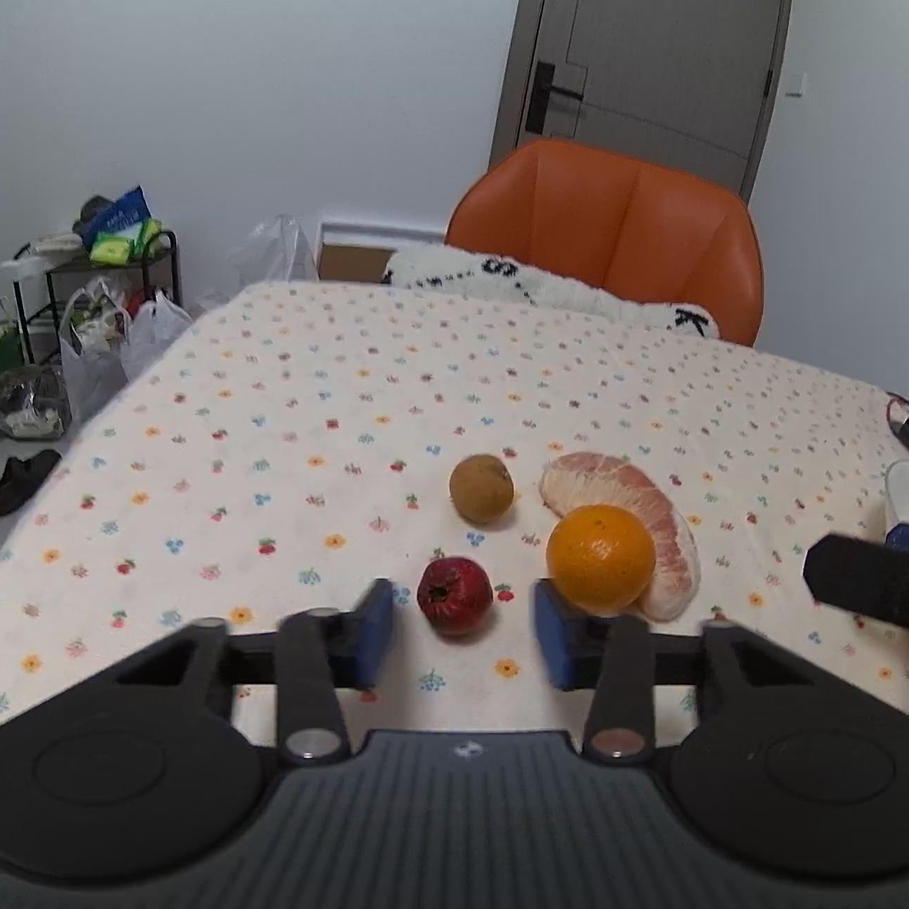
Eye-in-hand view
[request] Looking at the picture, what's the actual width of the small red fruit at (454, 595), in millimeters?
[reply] 23 millimeters
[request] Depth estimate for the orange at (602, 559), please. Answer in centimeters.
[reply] 16.7 centimeters
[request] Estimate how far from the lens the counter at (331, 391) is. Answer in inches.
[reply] 10.9 inches
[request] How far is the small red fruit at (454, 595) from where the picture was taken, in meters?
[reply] 0.158 meters
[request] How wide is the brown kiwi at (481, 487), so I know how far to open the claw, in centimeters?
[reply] 2.6 centimeters
